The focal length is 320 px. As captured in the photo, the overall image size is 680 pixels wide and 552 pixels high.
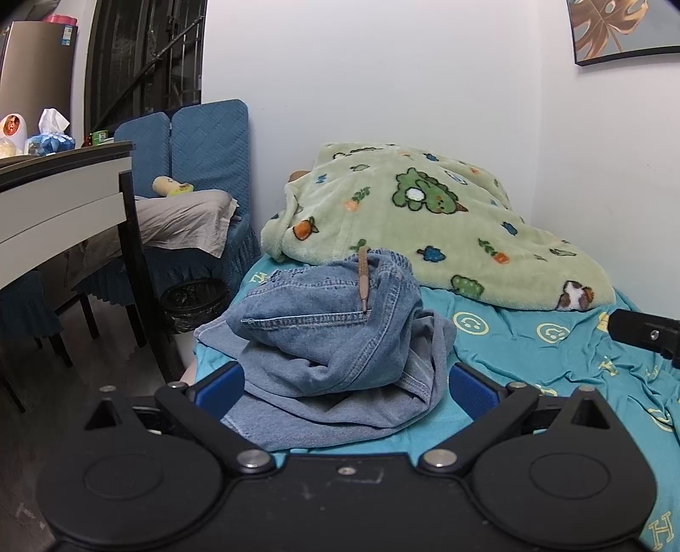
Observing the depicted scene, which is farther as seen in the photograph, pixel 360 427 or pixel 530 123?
pixel 530 123

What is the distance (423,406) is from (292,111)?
1160 millimetres

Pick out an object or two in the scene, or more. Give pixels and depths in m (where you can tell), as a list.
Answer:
- black bin (194, 297): 0.928 m
- table (60, 203)
- green cartoon fleece blanket (429, 229): 0.671 m

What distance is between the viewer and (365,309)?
32.2cm

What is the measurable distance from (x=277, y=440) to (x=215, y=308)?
626mm

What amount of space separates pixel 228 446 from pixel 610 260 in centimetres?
107.8

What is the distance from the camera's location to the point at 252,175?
118.8 centimetres

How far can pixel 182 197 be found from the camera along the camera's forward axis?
0.86 m

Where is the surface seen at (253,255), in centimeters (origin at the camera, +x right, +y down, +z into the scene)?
(-36.0, -13.8, 116.0)

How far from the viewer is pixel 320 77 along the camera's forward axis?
1010 mm

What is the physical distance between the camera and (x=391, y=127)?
109.2 cm

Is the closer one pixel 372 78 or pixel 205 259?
pixel 205 259

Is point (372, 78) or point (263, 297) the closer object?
point (263, 297)

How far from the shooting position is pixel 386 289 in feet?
1.02

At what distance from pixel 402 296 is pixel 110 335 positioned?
1292mm

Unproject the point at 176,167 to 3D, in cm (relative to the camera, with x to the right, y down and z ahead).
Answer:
(-68.7, -49.9, 105.8)

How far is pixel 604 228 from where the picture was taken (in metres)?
0.74

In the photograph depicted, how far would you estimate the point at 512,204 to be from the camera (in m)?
1.20
